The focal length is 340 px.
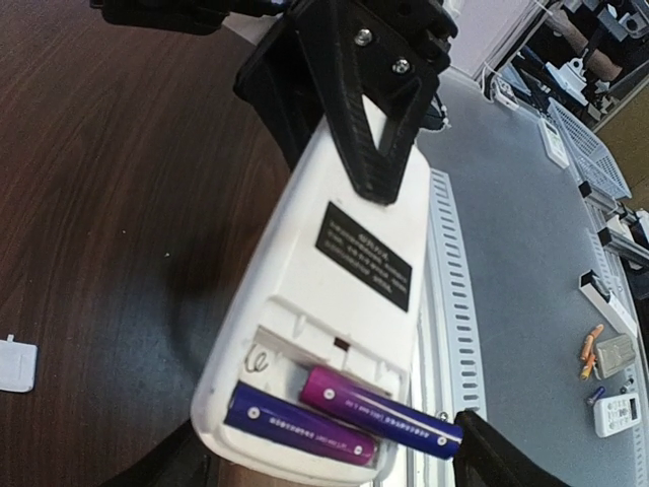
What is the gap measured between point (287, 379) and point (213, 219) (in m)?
0.22

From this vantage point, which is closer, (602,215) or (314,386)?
(314,386)

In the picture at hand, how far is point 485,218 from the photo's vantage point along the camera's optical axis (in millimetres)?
389

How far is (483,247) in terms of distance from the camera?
0.36 meters

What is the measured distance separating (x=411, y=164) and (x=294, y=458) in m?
0.11

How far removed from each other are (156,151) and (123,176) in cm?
4.0

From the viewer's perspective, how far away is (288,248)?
0.256ft

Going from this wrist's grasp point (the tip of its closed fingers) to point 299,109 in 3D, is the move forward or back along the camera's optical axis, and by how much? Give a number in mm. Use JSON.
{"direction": "forward", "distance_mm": 34}

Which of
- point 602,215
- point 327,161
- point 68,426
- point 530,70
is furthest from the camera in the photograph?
point 530,70

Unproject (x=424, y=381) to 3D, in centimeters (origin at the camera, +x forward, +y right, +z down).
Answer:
(26.5, 7.6, 10.7)

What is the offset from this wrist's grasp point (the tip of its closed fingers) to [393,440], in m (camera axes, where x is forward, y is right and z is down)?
(-0.018, 0.014, -0.007)

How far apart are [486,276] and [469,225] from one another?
6.3 cm

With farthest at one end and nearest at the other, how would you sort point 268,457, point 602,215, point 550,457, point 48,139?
1. point 602,215
2. point 550,457
3. point 48,139
4. point 268,457

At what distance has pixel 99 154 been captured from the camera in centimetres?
25.5

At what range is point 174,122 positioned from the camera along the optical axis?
30.0 cm

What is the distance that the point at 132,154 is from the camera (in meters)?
0.27

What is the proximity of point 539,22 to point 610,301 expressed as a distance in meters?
0.50

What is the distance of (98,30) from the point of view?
1.075 feet

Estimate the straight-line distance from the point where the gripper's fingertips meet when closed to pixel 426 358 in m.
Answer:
0.20

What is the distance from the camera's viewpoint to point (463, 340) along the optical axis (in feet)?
0.97

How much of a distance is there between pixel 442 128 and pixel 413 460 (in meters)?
0.41

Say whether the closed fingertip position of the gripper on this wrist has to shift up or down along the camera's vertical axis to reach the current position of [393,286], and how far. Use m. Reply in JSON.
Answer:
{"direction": "up", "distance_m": 0.043}

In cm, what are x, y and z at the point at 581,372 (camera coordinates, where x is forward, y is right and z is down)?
(33.4, 31.2, 15.0)

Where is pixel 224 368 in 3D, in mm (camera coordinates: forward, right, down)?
(61, -21, 22)

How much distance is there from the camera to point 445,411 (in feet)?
0.84

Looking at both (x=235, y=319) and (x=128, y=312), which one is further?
(x=128, y=312)

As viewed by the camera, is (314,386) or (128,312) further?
(128,312)
